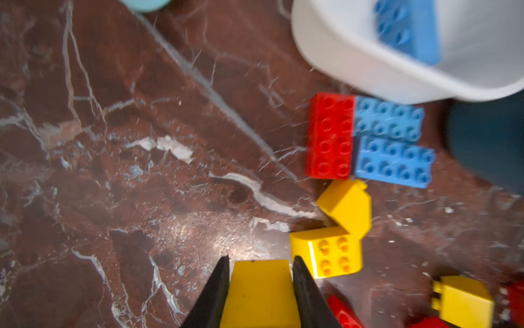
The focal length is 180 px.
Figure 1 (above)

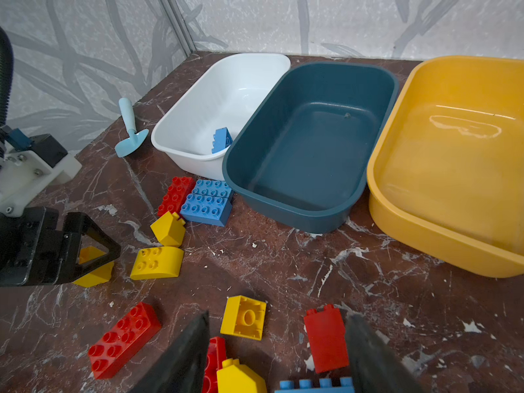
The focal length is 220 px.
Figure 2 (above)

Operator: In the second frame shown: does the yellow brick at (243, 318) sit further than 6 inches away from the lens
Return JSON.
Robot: {"value": true}
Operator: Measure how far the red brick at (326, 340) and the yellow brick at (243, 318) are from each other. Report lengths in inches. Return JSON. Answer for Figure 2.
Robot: {"value_in": 3.0}
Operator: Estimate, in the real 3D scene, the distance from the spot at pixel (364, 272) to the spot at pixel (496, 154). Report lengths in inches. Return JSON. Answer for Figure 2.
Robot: {"value_in": 8.5}
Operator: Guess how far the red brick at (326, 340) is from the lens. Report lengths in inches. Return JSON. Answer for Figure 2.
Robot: {"value_in": 7.0}
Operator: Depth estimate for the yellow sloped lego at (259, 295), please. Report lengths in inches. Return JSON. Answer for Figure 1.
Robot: {"value_in": 3.0}
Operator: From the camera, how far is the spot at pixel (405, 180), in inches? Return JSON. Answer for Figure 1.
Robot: {"value_in": 5.9}
